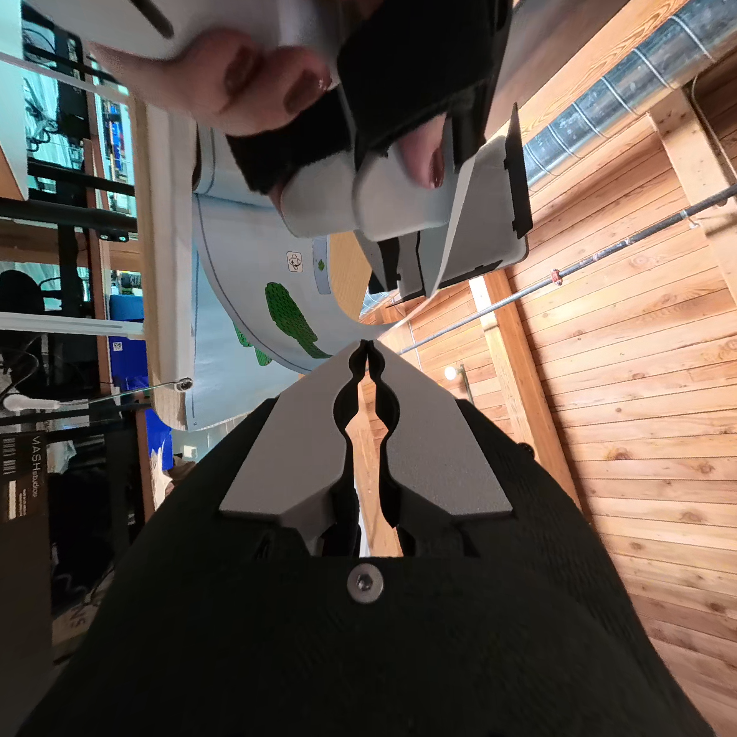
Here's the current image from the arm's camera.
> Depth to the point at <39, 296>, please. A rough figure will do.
Roughly 1.58 m
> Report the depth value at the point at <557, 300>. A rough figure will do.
Roughly 2.36 m
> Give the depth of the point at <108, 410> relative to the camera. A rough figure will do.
Roughly 1.17 m
